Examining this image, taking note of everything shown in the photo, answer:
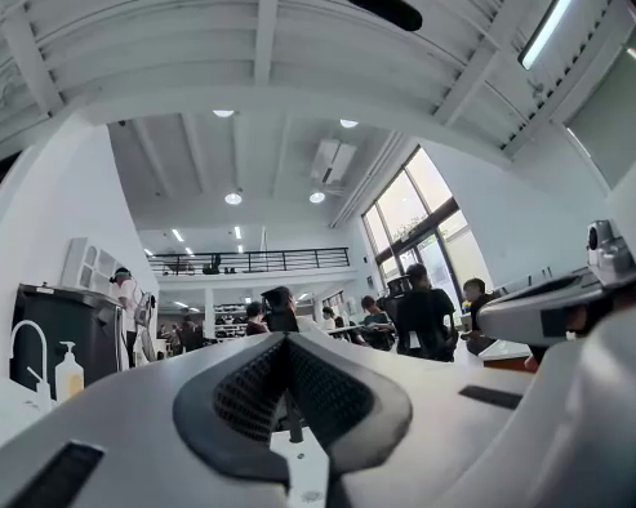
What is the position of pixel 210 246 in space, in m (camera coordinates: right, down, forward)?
(-3.957, -0.225, 6.523)

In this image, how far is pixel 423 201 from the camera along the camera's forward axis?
4.769 metres

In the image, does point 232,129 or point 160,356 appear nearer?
point 160,356

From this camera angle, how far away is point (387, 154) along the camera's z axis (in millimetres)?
5088

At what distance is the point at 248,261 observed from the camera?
264.13 inches

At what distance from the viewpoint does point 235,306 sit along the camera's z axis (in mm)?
6211

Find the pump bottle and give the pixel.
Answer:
[69, 370]

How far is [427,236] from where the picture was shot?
15.910 ft

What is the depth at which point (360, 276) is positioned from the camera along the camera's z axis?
24.136 ft

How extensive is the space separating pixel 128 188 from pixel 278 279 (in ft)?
20.777

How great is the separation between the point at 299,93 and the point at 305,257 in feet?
20.795

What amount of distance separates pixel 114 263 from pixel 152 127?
430.1 centimetres

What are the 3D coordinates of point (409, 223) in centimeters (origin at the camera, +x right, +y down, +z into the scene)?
(261.2, -82.5, 535.9)

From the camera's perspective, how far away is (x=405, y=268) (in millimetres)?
5717

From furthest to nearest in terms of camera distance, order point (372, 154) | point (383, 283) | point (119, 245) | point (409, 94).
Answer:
1. point (383, 283)
2. point (372, 154)
3. point (119, 245)
4. point (409, 94)

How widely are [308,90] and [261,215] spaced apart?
6.209 m

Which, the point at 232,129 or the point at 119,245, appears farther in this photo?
the point at 232,129

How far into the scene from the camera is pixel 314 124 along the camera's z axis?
4.930 m
